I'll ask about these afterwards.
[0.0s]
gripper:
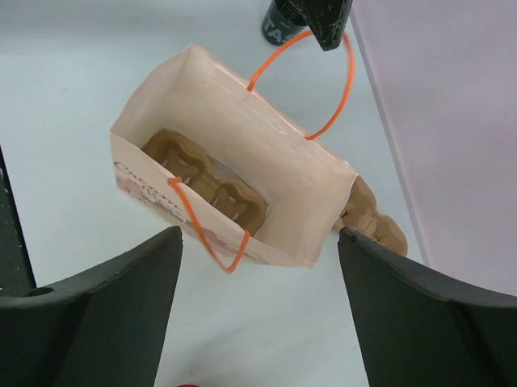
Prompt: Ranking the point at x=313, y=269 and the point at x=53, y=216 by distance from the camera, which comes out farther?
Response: The point at x=313, y=269.

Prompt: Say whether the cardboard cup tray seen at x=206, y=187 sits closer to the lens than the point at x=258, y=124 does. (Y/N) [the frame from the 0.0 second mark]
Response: N.

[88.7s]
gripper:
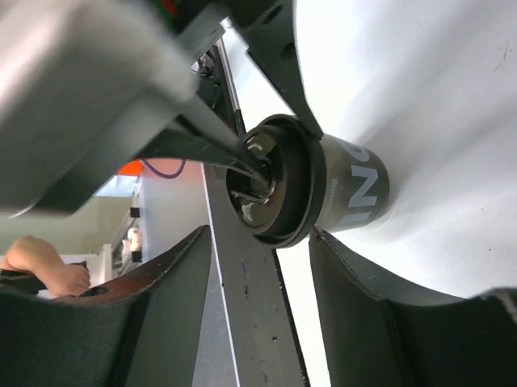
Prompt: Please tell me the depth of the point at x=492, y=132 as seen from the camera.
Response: 18.9 cm.

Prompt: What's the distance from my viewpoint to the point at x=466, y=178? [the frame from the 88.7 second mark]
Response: 19.9 cm.

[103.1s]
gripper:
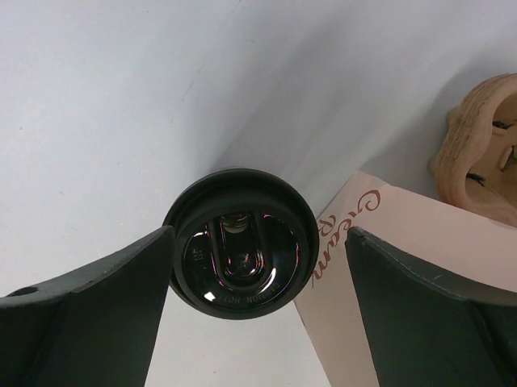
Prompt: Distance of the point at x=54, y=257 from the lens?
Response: 25.7 cm.

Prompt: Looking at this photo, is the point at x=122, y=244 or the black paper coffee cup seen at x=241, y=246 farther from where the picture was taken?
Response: The point at x=122, y=244.

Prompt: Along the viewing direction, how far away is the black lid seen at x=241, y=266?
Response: 16.5 cm.

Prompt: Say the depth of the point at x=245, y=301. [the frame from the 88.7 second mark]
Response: 38.8 cm.

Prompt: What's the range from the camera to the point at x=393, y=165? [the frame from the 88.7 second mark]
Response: 24.2 cm.

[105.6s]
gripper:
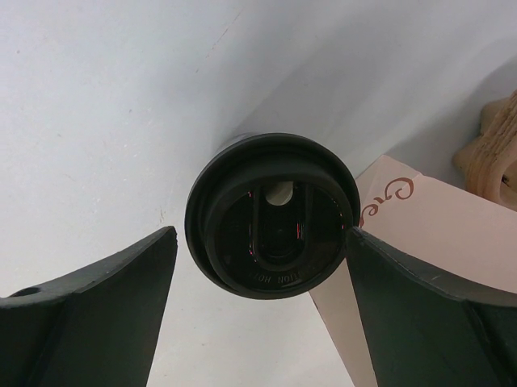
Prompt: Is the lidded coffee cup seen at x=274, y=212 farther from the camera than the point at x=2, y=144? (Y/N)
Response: N.

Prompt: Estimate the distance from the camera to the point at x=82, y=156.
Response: 21.8 cm.

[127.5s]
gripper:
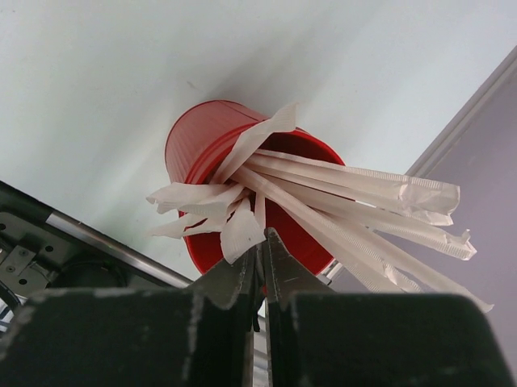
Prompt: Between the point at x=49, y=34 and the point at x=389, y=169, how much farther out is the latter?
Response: 15.6 cm.

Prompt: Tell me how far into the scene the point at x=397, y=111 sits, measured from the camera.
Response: 36.5 cm.

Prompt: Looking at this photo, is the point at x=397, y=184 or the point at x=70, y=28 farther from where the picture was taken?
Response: The point at x=70, y=28.

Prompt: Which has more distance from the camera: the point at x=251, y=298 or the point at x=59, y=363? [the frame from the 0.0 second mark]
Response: The point at x=251, y=298.

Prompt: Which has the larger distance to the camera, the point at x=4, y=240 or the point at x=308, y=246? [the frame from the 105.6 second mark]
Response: The point at x=4, y=240.

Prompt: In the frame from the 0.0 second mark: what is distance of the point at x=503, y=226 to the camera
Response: 56.1 cm.

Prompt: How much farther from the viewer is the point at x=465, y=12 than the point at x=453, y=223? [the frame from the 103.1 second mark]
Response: 7.5 cm.

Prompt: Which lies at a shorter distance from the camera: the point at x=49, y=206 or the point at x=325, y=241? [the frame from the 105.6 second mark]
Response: The point at x=325, y=241.

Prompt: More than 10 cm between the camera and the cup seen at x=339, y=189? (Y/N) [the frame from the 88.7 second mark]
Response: Y.

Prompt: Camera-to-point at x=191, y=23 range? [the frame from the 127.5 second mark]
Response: 26.4 cm.

